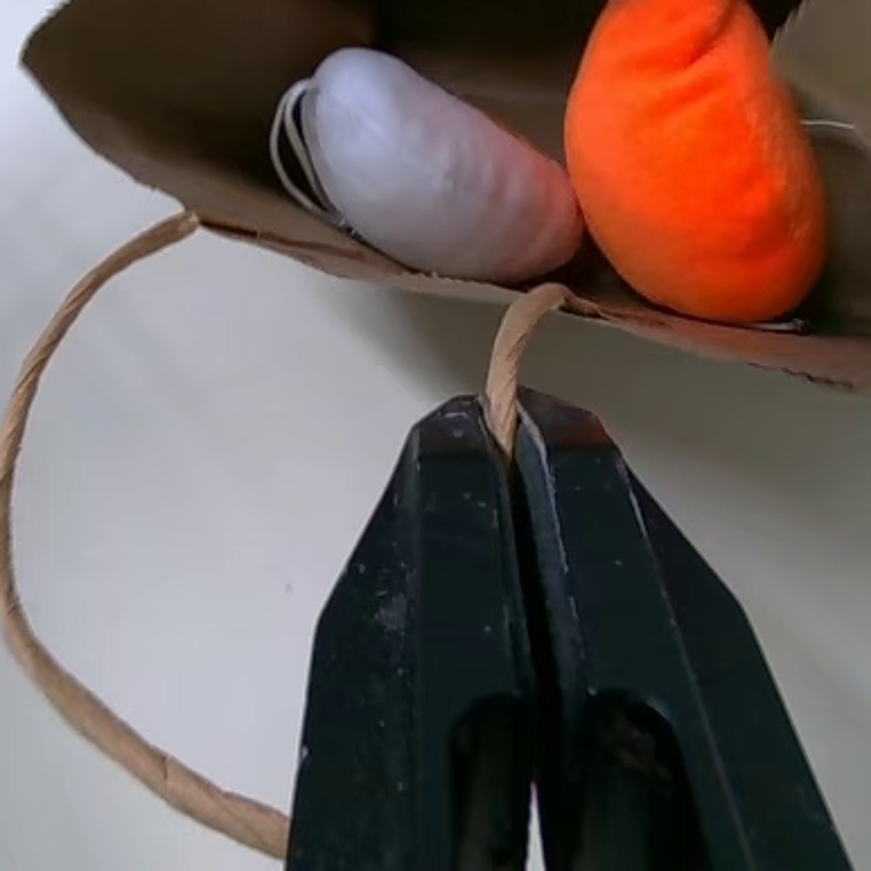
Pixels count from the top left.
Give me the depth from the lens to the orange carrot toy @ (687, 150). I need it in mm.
Roughly 179mm.
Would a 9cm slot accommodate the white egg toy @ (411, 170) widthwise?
yes
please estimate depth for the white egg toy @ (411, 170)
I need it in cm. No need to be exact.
The depth is 21cm.
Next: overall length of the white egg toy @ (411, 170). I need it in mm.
Estimated 83mm.
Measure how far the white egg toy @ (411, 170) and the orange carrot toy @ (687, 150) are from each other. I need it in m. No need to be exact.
0.06m
